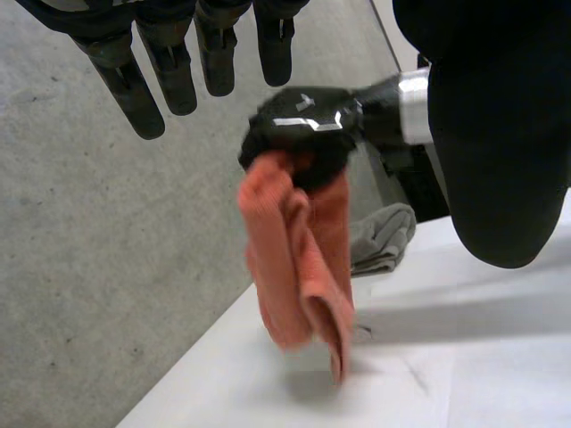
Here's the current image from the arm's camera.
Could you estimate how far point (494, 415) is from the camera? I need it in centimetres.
Roughly 30.3 cm from the viewpoint.
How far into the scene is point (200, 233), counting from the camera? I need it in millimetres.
840 mm or so.
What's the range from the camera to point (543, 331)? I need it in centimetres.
It's roughly 35.5 cm from the lens.
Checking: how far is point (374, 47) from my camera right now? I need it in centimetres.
It's roughly 221.9 cm from the lens.
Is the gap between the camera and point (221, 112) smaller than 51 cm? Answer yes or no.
no
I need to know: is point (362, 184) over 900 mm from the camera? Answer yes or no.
yes
